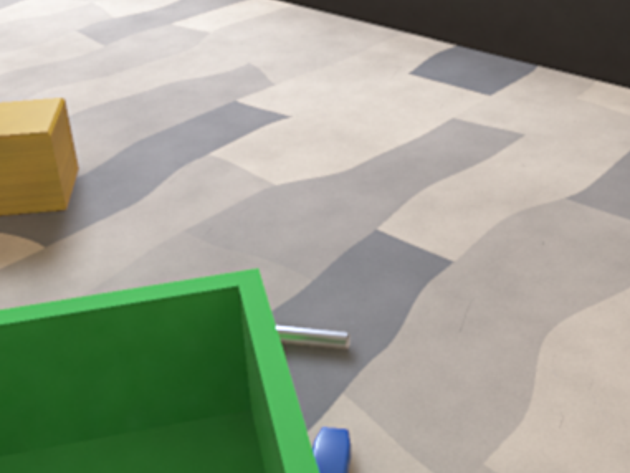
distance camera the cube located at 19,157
Approx. 37.3 cm
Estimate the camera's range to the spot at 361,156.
Approx. 42.7 cm
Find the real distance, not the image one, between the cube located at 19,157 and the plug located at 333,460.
Approx. 21.2 cm
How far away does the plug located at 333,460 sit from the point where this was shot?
Approx. 25.0 cm
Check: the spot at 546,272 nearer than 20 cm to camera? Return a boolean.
False
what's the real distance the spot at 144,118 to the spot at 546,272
Approx. 25.2 cm
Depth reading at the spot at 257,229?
Approx. 37.2 cm
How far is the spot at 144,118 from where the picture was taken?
Approx. 47.8 cm
